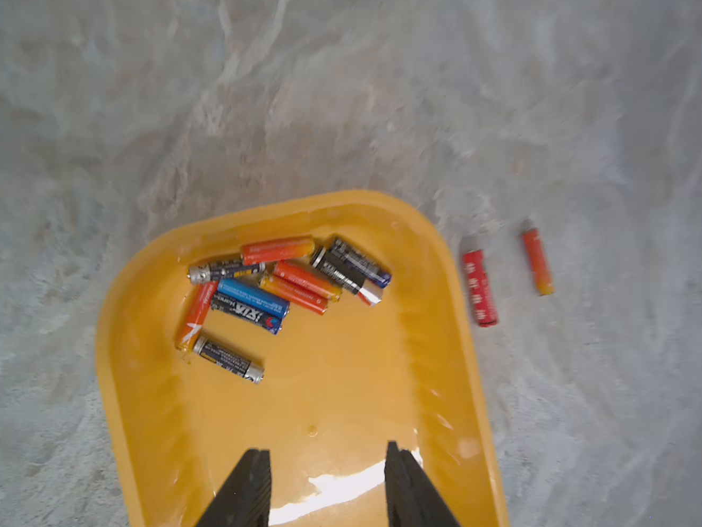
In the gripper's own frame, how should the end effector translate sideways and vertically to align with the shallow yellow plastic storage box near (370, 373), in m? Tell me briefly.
Move the gripper 0.024 m right and 0.075 m down.
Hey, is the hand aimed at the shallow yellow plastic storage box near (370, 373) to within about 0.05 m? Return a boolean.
false
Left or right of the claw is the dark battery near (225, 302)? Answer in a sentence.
In the photo, the dark battery near (225, 302) is found to the left of the gripper.
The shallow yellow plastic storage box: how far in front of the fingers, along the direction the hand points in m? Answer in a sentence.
The approach-axis offset between the TCP and the shallow yellow plastic storage box is 0.106 m.
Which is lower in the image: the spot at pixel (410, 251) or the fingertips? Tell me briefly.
The fingertips are lower in the image.
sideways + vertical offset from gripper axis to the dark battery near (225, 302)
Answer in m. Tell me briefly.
Move 0.062 m left and 0.029 m down.
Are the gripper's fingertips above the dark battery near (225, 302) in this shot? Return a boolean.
False.
